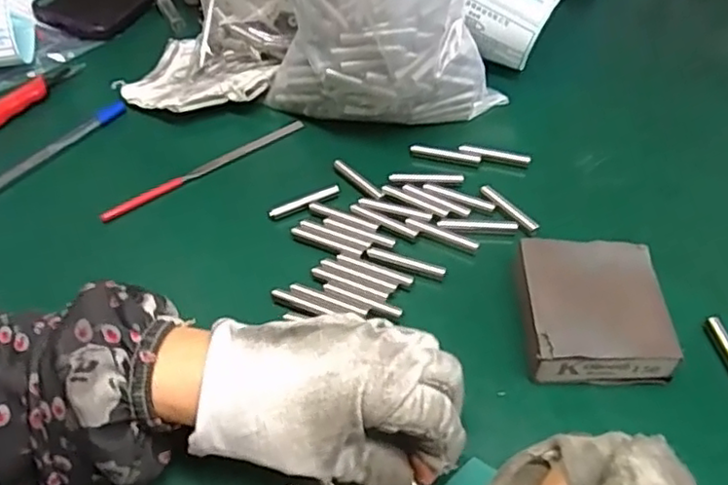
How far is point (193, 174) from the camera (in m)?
0.439
